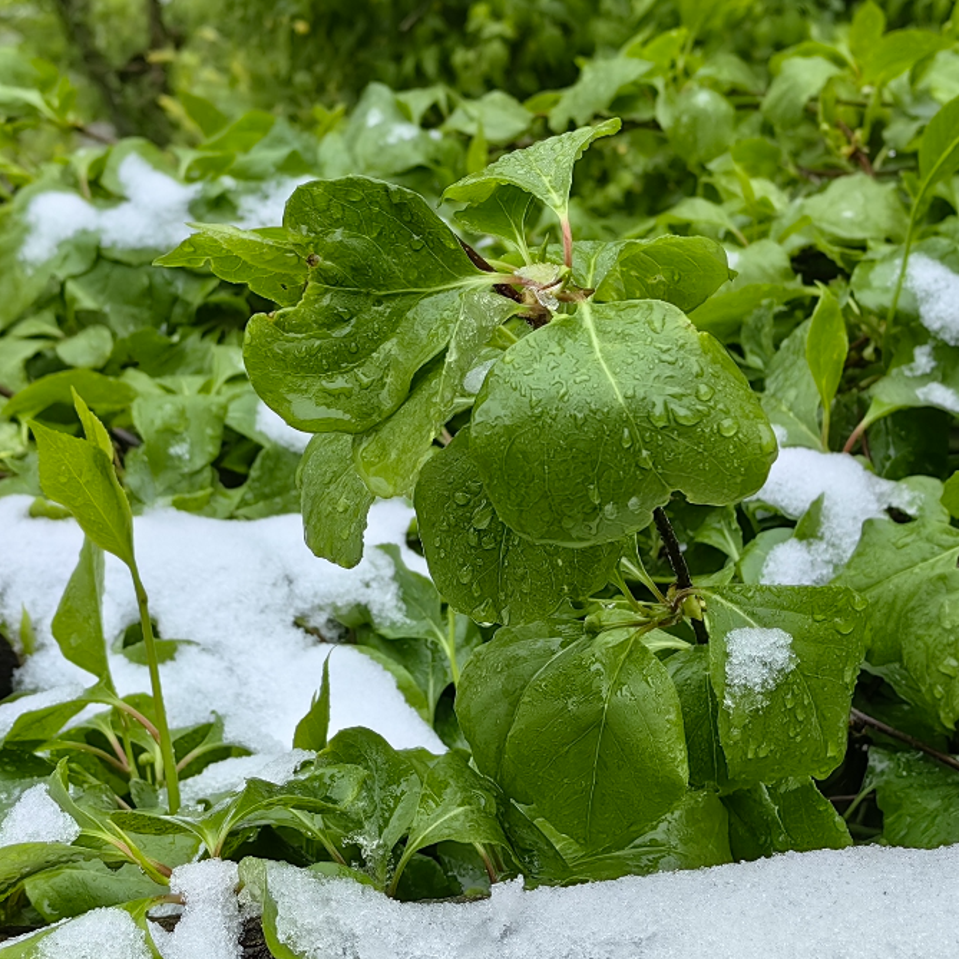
Q1. So how far away from us is the plant stem seen at column 158, row 694 in this picture (inches)?
A1. about 21.7 inches

